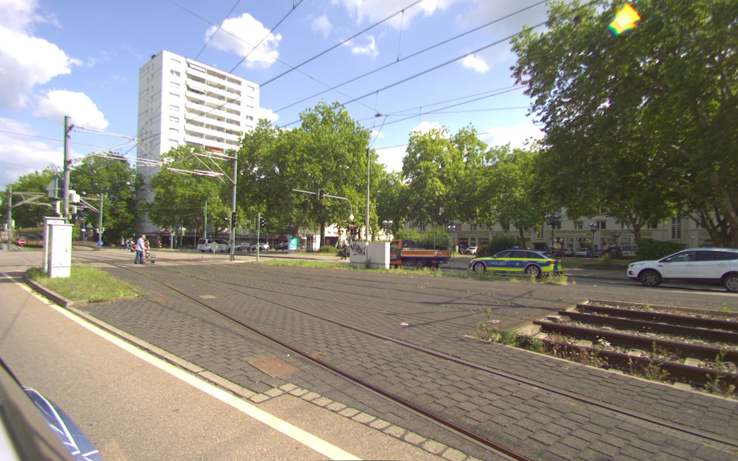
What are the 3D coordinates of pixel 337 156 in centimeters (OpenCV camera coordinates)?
(-326, -886, 4840)

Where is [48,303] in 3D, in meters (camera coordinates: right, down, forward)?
(-7.31, 1.68, 8.90)

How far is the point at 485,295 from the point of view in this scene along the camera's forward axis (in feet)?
35.4

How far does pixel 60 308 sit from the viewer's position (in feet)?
27.0

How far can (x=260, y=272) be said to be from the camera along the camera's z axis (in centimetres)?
1816

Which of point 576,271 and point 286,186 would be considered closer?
point 576,271

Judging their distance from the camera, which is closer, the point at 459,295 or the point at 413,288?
the point at 459,295

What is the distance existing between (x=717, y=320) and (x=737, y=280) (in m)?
10.0

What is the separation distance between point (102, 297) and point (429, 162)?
211 feet

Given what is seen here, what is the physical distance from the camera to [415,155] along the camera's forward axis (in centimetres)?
6988

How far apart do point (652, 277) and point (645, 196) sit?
87.1 feet

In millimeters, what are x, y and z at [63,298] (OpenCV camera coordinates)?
(-6970, 1565, 8932)

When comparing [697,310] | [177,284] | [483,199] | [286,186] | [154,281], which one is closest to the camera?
[697,310]

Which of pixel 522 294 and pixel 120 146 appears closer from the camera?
pixel 522 294

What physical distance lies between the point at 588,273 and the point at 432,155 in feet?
151

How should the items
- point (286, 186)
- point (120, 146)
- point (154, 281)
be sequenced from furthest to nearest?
point (286, 186) → point (120, 146) → point (154, 281)

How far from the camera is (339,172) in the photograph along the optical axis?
57519mm

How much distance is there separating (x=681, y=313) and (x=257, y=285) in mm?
11320

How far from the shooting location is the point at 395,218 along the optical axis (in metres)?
73.7

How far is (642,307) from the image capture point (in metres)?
9.59

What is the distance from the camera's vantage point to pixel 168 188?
74470mm

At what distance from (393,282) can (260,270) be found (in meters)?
8.86

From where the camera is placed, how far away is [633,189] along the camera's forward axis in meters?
27.0
